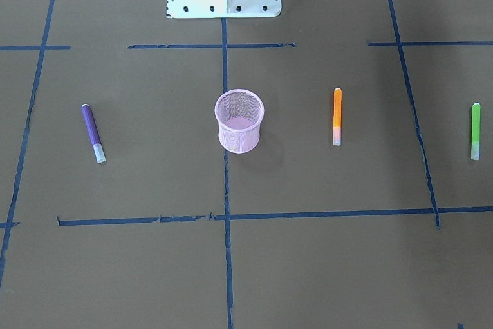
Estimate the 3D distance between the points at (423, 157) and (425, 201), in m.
0.096
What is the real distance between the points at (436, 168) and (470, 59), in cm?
30.4
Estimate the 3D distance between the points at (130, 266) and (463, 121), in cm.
72.9
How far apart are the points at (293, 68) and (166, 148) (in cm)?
32.9
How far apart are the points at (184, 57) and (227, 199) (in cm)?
34.5
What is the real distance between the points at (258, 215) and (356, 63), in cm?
42.0
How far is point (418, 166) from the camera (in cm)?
89.1
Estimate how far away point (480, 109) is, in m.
0.952
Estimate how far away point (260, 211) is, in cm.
84.0
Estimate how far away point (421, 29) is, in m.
1.043
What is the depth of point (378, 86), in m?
0.972
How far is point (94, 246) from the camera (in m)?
0.805
